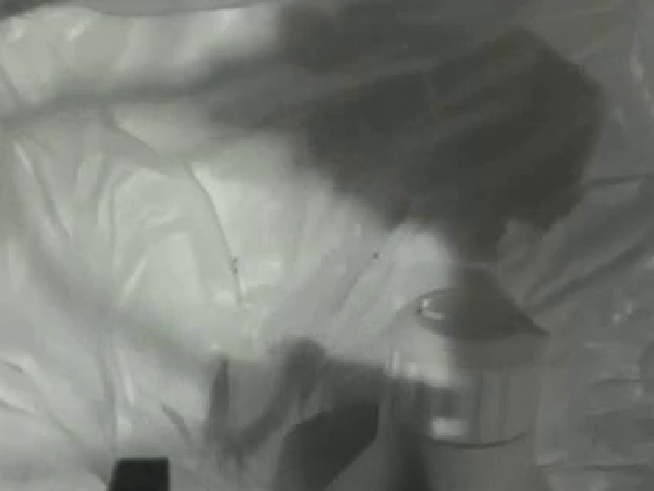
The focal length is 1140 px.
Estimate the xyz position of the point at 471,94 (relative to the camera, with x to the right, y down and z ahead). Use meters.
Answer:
(0.028, -0.029, 0.230)

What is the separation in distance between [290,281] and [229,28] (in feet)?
0.182

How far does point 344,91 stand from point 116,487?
11.3 centimetres

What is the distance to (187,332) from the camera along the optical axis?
10.02 inches

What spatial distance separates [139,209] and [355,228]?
1.82 inches

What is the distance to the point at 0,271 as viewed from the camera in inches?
9.78

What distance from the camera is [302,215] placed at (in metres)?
0.243

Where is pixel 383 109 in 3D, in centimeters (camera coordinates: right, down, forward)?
(1.1, -2.7, 23.2)

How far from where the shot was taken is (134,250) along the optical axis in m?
0.247

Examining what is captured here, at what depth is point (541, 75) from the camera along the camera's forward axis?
0.746ft

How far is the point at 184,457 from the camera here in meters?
0.267

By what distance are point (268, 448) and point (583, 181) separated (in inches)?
3.67

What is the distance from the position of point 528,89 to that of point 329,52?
3.9cm

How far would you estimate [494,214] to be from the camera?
238 millimetres

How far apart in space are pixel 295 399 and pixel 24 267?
0.068 metres

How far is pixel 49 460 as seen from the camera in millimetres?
267

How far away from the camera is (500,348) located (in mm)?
239

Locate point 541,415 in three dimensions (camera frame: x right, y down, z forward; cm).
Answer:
(4.8, 3.9, 26.0)
